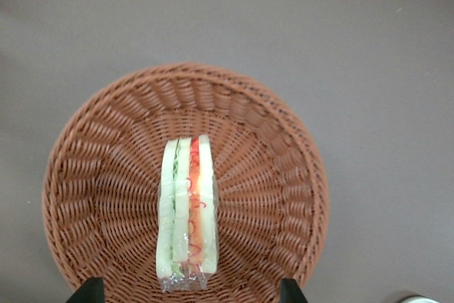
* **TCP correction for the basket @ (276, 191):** Right by 8.2 cm; up by 1.7 cm
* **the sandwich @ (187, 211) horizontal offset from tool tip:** Left by 1.2 cm
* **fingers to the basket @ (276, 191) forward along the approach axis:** 18.7 cm
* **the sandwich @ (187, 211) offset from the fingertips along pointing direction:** 9.3 cm
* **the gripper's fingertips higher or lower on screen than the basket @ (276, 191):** Lower
